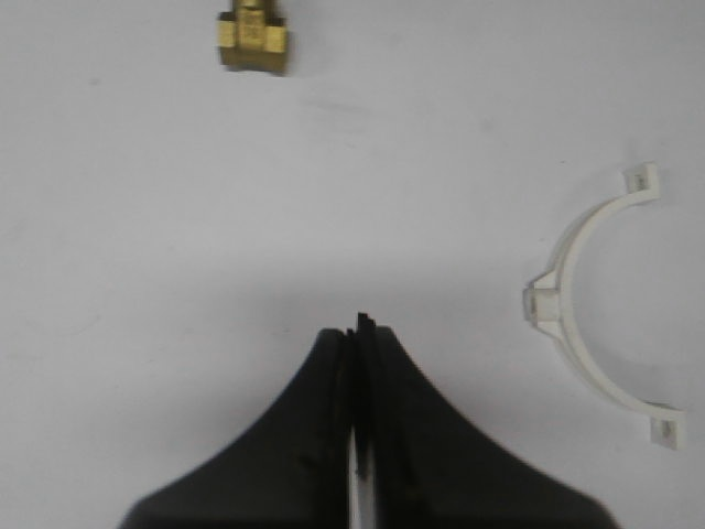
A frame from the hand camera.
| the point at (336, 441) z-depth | 8 centimetres |
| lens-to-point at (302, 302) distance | 29 centimetres |
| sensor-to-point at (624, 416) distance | 30 centimetres |
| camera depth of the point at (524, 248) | 30 centimetres |
